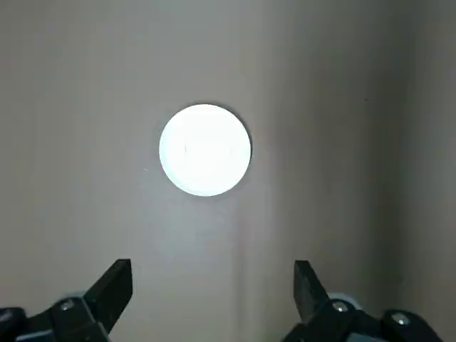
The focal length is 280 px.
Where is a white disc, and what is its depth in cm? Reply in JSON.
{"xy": [205, 149], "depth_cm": 57.0}
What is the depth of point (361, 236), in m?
0.590
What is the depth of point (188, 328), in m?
0.634
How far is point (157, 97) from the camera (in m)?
0.564
